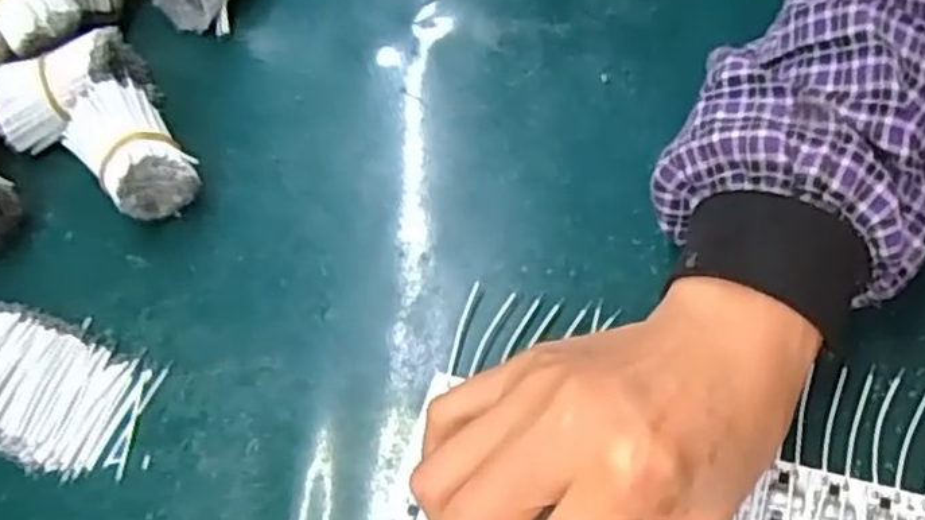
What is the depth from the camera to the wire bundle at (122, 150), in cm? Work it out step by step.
Opposite edges: (82, 92), (183, 210)
Actual size across the view: about 6.3 cm
Size in the image = sqrt((183 - 82)^2 + (210 - 92)^2) = 155 px
Focal length: about 840 px
Depth = focal length * actual size / size in the image = 840 * 6.3 / 155 = 34.1 cm
